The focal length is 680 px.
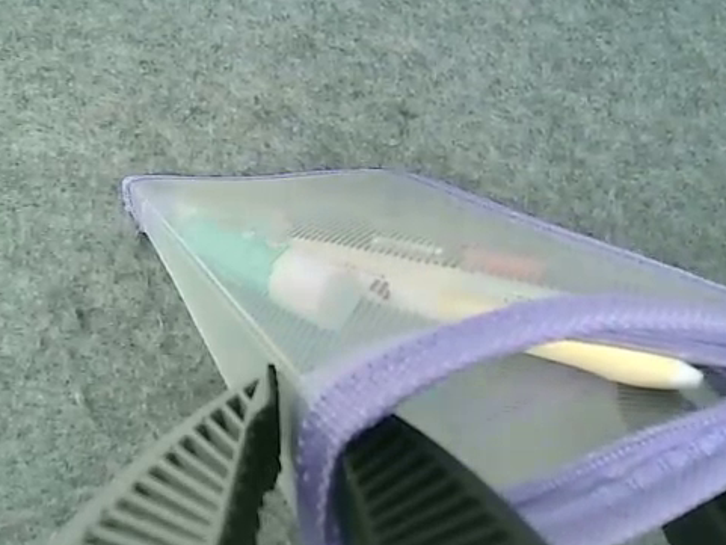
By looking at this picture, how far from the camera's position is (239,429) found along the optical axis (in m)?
0.110

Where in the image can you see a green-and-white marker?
(257,260)

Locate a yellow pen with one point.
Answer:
(592,355)

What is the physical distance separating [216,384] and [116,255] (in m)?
0.068

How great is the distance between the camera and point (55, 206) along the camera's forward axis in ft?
0.913

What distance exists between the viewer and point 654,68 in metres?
0.412

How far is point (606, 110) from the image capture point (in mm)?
390

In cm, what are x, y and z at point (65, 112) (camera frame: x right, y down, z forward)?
(-12.8, -6.9, 29.0)

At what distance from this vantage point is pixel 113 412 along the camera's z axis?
26.4 centimetres

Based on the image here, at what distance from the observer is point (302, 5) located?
1.129 ft

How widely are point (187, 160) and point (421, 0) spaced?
0.160 m

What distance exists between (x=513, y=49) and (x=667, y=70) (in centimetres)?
10.4

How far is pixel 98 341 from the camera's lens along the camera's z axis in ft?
0.883

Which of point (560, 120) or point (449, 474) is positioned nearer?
point (449, 474)

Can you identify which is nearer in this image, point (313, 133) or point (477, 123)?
point (313, 133)

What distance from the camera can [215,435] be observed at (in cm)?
10.8

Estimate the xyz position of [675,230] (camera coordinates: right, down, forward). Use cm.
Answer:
(17.2, -2.3, 38.3)

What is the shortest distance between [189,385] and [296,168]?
112mm

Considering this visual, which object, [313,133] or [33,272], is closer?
[33,272]
